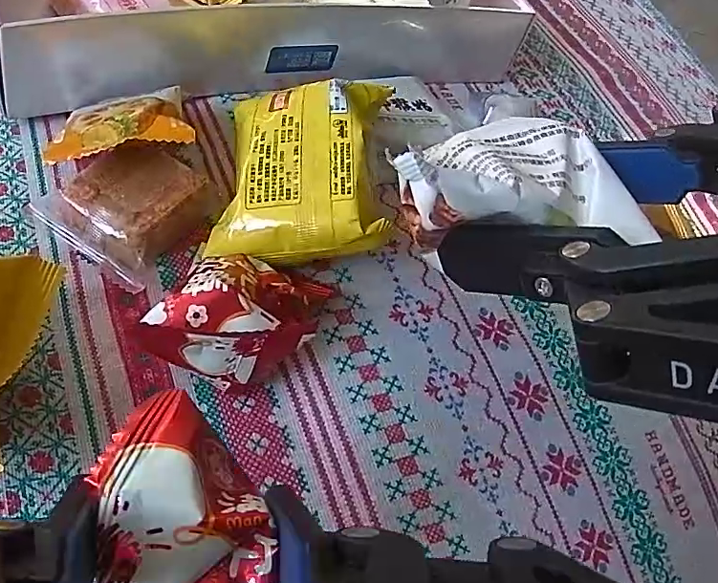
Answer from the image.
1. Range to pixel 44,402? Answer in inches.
about 7.5in
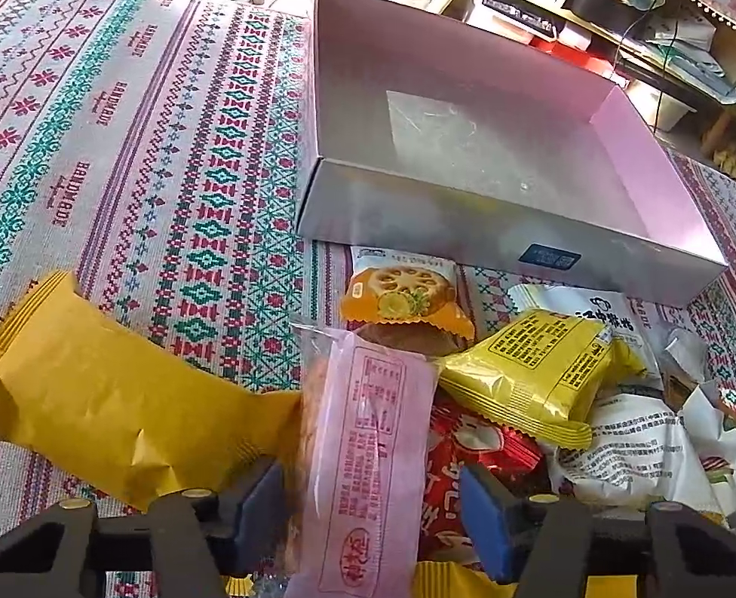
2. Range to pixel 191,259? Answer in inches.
about 8.9in
